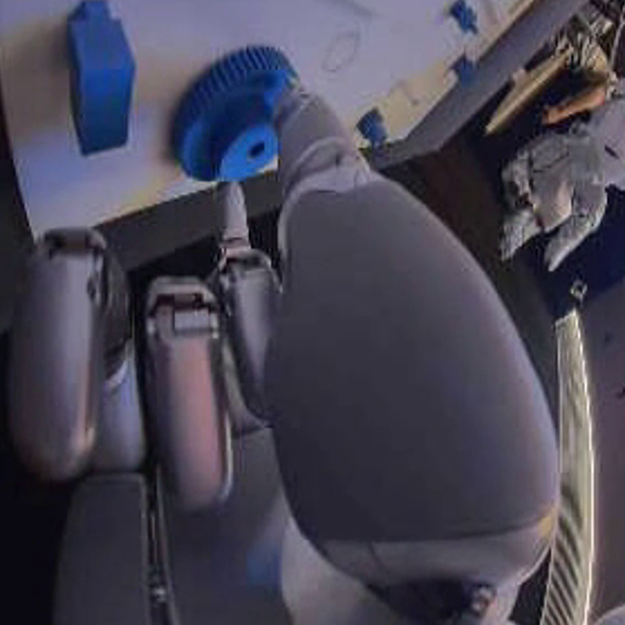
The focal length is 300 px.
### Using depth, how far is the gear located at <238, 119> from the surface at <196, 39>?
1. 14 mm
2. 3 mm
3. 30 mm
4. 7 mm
3

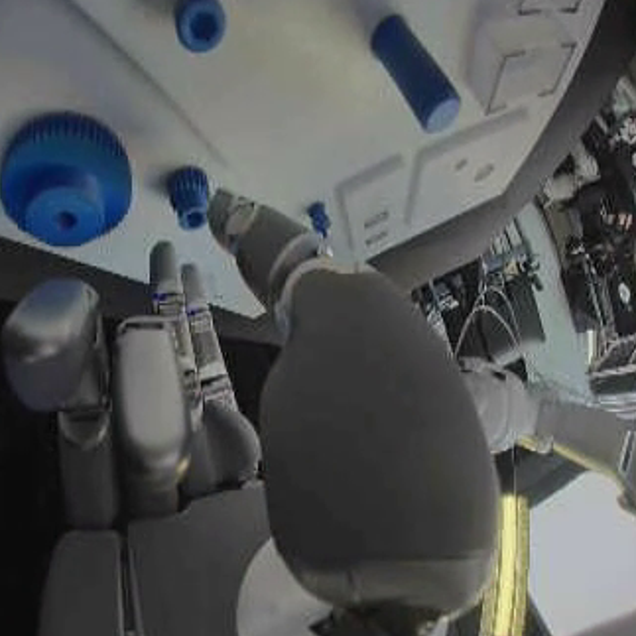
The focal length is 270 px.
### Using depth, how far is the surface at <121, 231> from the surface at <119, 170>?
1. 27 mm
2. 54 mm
2

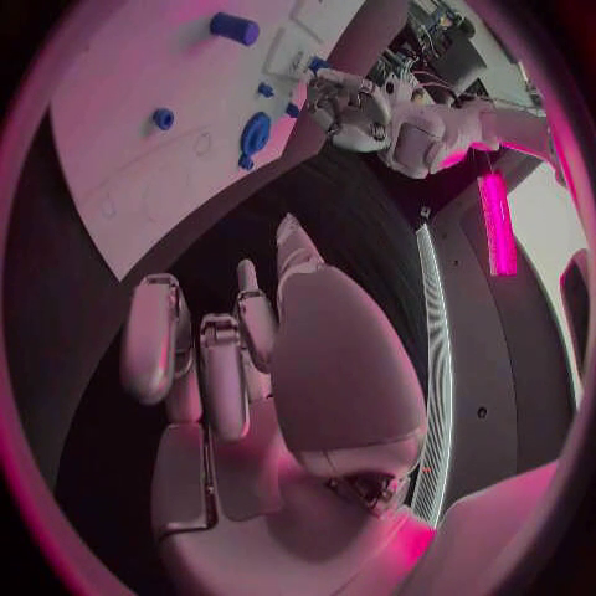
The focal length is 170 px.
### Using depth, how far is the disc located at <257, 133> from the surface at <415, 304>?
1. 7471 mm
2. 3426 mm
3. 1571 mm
3

